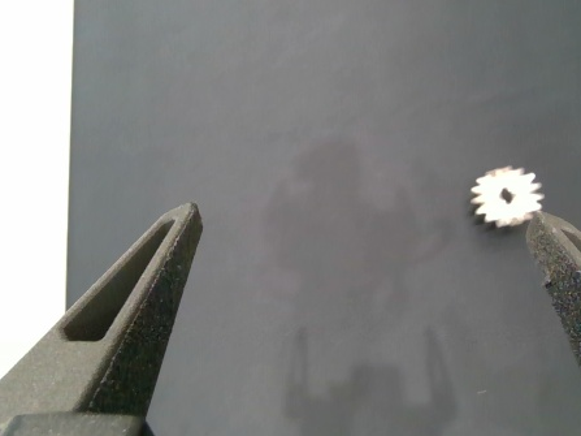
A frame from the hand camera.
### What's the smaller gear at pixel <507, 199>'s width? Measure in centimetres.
5.3cm

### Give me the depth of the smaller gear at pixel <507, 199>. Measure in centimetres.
35.1cm

